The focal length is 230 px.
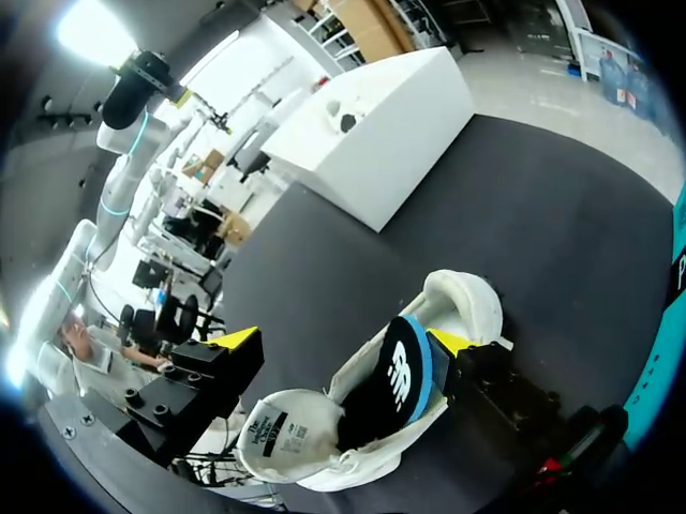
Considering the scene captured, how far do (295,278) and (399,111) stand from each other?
0.316 m

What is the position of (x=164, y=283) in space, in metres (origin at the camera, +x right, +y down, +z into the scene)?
(-1.618, 0.284, 1.572)

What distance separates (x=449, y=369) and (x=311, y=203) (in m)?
0.456

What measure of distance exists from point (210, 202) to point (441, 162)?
441.1 cm

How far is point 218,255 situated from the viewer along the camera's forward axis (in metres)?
2.129

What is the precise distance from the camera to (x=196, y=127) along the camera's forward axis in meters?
1.539

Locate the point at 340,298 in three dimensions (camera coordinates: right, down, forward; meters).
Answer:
(-0.004, 0.065, 0.316)

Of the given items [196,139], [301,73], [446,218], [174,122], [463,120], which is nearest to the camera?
[446,218]

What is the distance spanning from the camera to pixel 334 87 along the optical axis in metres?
0.492

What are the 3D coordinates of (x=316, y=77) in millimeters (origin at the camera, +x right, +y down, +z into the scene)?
(-521, -3399, 3454)

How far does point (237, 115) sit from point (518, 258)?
4.158 meters

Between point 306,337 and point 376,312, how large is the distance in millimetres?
121

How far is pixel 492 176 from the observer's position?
248 mm

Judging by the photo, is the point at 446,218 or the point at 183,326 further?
the point at 183,326

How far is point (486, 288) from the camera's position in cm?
12.6

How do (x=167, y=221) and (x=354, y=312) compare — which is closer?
(x=354, y=312)

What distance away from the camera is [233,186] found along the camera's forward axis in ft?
10.334

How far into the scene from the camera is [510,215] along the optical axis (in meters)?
0.212

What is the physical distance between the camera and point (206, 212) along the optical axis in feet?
11.925

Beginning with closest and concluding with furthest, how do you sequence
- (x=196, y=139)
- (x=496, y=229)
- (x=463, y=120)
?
(x=496, y=229) → (x=463, y=120) → (x=196, y=139)

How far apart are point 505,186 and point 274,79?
448.8 centimetres

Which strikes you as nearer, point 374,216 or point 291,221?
point 374,216

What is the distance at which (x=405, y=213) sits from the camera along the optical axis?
31.4cm
